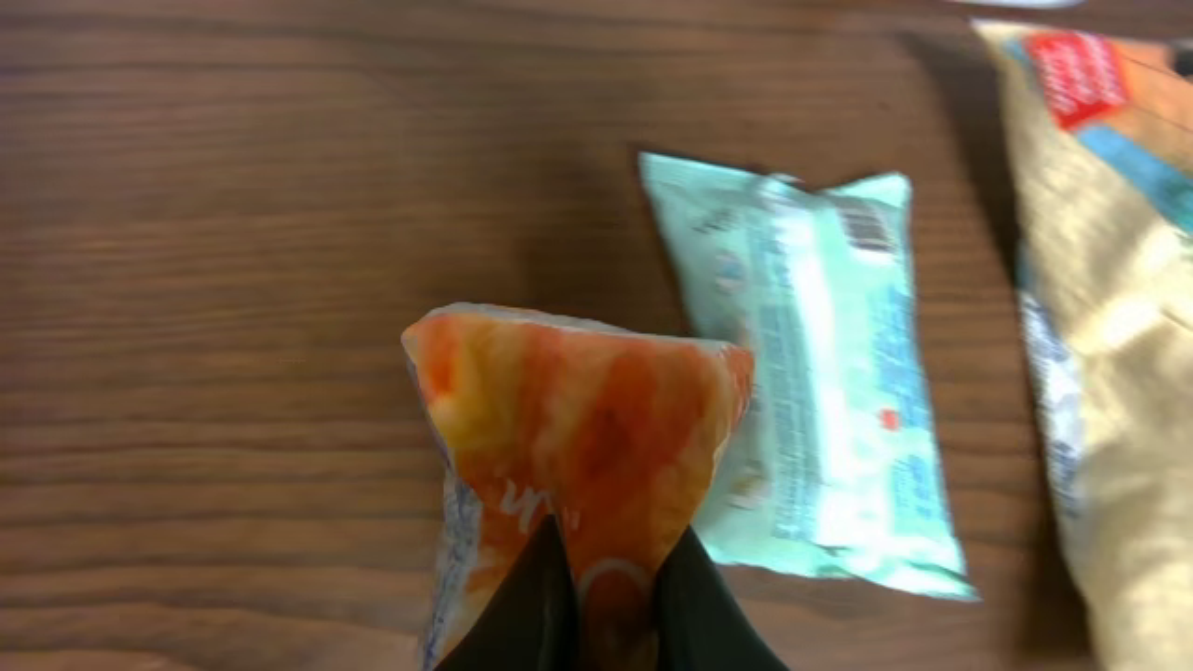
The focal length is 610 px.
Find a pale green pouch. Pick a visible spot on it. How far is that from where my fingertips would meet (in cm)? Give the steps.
Where the fingertips would meet: pixel (594, 551), depth ≈ 9.5 cm
Pale green pouch: pixel (826, 506), depth ≈ 14.3 cm
Forward = object depth - fingertip depth = 14.3 - 9.5 = 4.8 cm
Right of the fingertips ≈ 5.5 cm
Down from the fingertips ≈ 0.7 cm
Distance = sqrt(forward^2 + right^2 + down^2) = sqrt(4.8^2 + 5.5^2 + 0.7^2) = 7.3 cm
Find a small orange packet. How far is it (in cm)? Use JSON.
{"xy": [586, 410], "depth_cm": 8.2}
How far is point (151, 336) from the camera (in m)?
0.183
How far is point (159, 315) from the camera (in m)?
0.185
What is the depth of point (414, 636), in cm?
16.5
